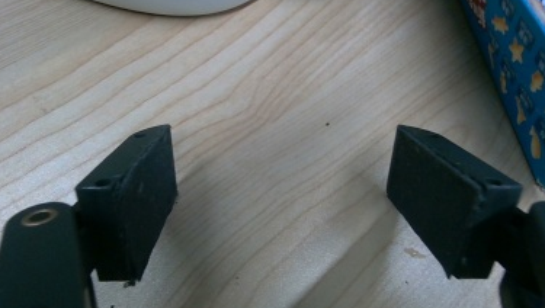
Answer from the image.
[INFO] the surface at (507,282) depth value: 65 millimeters.
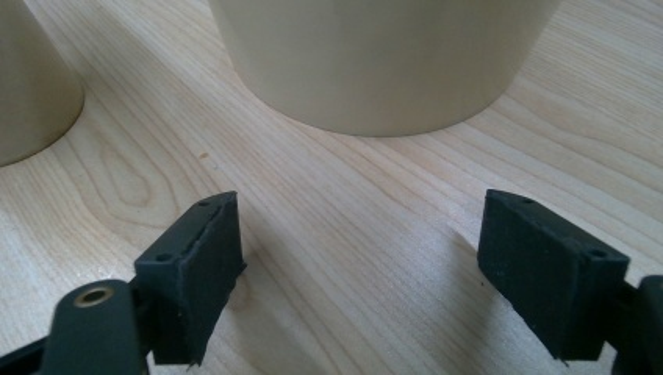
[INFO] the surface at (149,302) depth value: 60 millimeters.
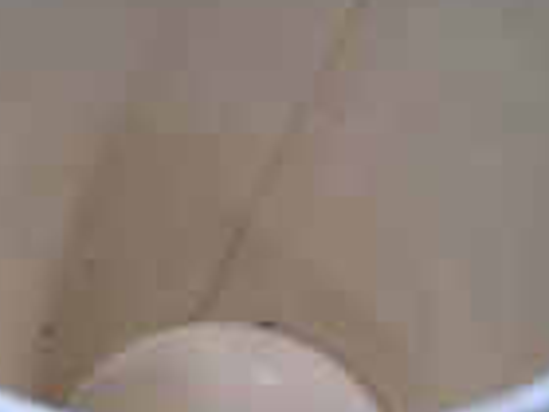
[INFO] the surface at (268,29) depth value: 97 millimeters.
